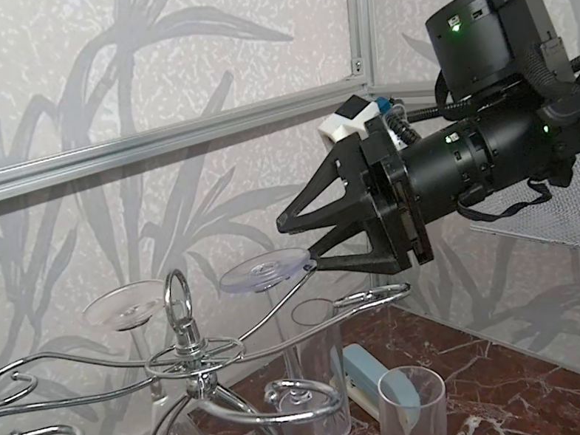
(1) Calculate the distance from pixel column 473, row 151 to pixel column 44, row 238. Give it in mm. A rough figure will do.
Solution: 524 mm
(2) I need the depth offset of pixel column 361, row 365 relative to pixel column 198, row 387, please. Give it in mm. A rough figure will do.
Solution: 419 mm
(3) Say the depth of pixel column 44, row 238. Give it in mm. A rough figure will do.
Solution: 627 mm
